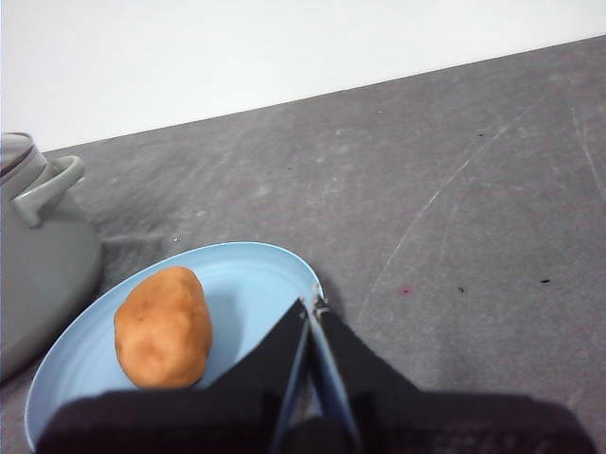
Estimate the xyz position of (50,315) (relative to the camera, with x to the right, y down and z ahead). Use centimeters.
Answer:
(-19.7, 6.8, 32.6)

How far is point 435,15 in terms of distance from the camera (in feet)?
2.19

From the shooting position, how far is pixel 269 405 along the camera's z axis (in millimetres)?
64

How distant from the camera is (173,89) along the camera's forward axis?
79.9 centimetres

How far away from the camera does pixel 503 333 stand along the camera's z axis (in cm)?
25.8

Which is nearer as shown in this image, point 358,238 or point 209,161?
point 358,238

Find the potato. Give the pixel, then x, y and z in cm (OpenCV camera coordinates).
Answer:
[163,327], at (-8.7, 6.1, 25.4)

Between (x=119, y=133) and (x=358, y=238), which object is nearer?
(x=358, y=238)

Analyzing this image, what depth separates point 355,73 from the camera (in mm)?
737

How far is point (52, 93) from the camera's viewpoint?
830 mm

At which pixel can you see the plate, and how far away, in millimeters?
(247, 274), 358 millimeters

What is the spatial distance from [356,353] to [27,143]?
37.0cm

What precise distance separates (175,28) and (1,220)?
551mm

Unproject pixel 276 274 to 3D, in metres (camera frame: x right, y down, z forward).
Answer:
(-0.028, 0.040, 0.347)

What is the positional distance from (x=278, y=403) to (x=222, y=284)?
294mm

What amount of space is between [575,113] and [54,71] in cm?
85.4

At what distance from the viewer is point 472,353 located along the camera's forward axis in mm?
252

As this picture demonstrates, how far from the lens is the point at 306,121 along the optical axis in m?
0.66

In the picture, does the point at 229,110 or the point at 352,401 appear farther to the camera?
the point at 229,110
